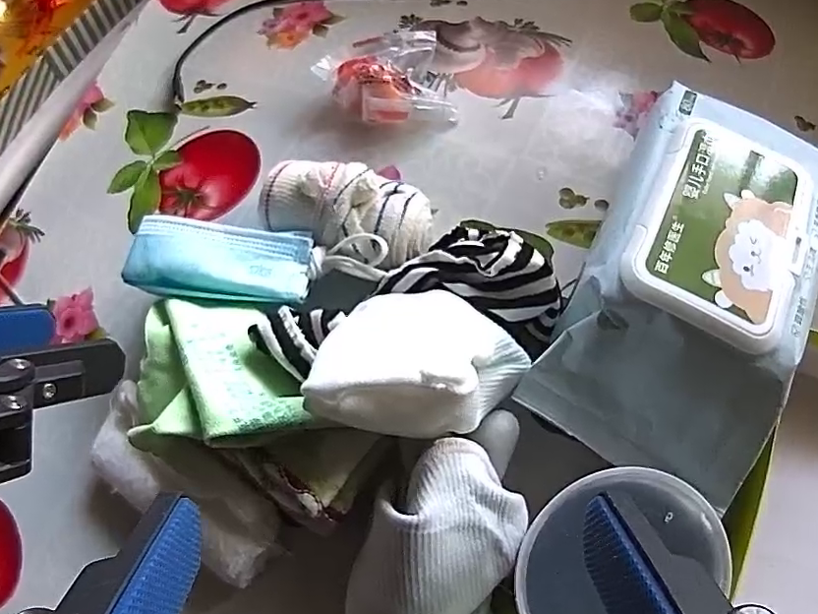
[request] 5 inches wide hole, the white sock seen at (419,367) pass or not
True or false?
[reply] True.
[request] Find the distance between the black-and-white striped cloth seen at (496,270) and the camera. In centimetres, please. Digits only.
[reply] 22.8
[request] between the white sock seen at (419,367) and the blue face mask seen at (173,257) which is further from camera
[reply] blue face mask
